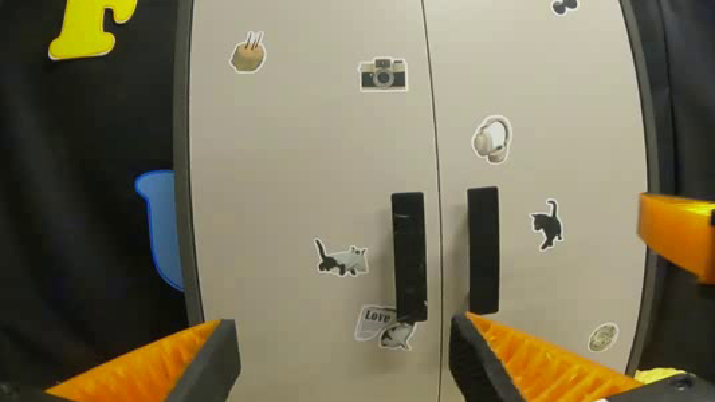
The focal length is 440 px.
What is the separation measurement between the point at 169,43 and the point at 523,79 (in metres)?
0.737

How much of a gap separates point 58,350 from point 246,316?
0.745 m

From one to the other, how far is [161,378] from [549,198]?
16.36 inches

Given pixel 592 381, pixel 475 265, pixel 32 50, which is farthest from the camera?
pixel 32 50

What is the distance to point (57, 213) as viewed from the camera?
2.542 feet

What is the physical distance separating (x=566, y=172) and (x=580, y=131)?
0.173ft

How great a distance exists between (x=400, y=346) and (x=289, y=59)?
36.8 cm

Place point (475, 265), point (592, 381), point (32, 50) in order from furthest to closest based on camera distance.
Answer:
point (32, 50) → point (475, 265) → point (592, 381)

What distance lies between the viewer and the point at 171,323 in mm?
855

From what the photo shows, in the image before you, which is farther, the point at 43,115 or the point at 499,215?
the point at 43,115

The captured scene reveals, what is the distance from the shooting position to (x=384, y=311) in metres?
0.442

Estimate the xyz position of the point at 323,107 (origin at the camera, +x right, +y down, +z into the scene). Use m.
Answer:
(-0.034, -0.106, 0.421)

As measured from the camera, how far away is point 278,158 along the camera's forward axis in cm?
42.6

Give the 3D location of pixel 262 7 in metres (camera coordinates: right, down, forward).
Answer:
(-0.104, -0.235, 0.411)

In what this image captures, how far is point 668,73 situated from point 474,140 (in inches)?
35.42

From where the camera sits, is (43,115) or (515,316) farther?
(43,115)

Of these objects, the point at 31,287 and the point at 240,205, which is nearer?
the point at 240,205

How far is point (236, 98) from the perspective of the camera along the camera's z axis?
0.419 meters

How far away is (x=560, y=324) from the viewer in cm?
44.5

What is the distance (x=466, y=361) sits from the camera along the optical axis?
138mm

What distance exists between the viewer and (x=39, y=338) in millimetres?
779

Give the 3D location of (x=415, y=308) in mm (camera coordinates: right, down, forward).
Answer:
(56, 121, 404)

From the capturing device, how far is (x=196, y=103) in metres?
0.419
